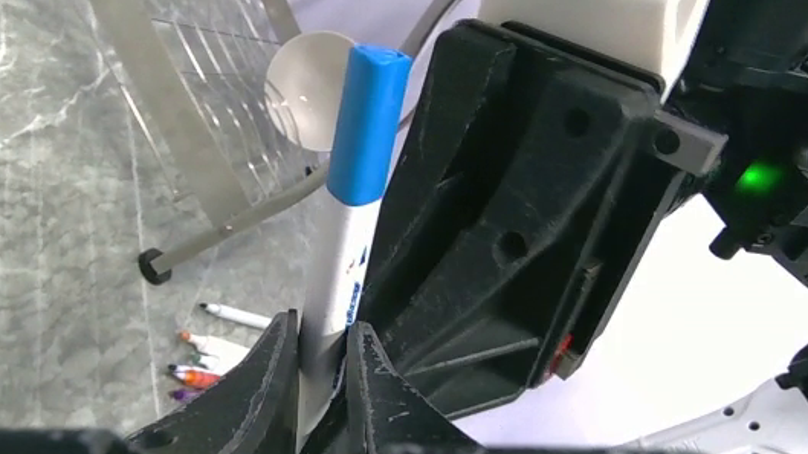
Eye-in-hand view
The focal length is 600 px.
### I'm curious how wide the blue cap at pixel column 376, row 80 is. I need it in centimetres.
Width-wise, the blue cap at pixel column 376, row 80 comes in at 1.1 cm.

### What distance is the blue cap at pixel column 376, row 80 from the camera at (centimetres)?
The camera sees the blue cap at pixel column 376, row 80 at a depth of 10.8 cm.

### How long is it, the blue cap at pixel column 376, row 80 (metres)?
The estimated length of the blue cap at pixel column 376, row 80 is 0.031 m.

